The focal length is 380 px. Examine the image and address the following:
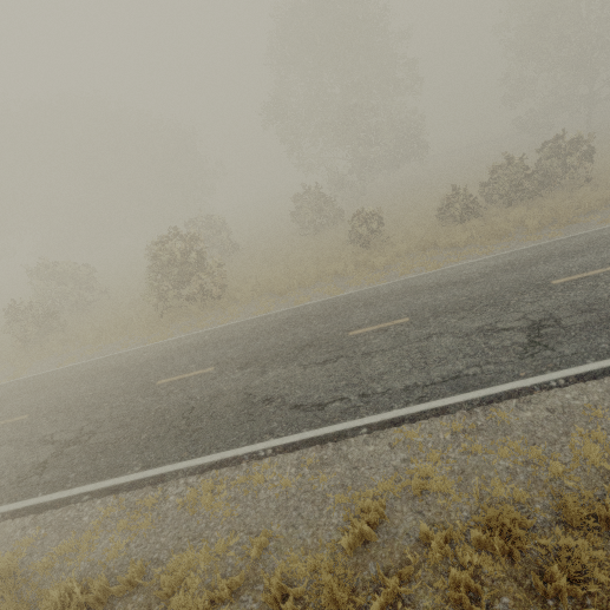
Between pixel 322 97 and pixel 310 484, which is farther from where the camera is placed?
pixel 322 97

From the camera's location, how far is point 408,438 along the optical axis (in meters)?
6.89

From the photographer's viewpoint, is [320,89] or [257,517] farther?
[320,89]

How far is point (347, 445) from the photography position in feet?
23.5

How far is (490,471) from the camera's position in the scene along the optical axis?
577 cm

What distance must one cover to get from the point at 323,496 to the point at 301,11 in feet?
112

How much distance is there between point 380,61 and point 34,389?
33.8m

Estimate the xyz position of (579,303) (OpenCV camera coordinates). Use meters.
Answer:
(6.75, -0.03, 8.79)

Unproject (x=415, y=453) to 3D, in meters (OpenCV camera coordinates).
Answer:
(1.98, 2.63, 6.53)

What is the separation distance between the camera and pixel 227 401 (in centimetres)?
945

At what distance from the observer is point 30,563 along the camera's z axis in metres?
6.97

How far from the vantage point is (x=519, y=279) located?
10891 millimetres

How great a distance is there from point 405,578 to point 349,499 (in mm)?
1424

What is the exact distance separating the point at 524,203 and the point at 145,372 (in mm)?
18800

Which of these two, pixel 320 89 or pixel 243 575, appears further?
pixel 320 89

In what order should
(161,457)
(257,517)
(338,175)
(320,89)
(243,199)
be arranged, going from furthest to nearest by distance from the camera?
(243,199)
(320,89)
(338,175)
(161,457)
(257,517)

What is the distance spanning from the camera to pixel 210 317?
16.3 metres

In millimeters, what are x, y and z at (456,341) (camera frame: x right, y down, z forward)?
(3680, 889, 8896)

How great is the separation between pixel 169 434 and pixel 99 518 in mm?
1991

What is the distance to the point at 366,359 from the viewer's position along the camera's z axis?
933 cm

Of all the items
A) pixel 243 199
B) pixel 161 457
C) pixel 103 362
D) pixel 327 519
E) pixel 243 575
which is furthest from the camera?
pixel 243 199
